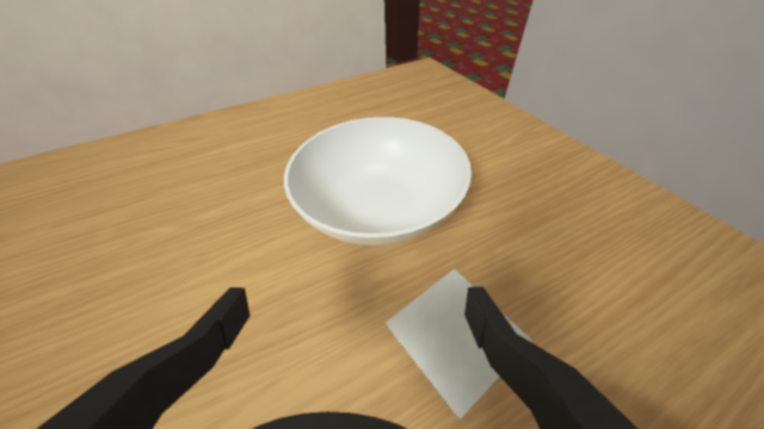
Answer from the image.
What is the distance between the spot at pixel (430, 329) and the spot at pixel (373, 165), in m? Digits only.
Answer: 0.181
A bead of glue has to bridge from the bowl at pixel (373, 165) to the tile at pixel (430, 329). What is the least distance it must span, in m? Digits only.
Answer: 0.037
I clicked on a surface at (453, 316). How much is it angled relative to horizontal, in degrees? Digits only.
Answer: 0
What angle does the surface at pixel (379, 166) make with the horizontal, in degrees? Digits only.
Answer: 31
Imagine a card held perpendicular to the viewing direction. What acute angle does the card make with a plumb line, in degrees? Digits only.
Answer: 48
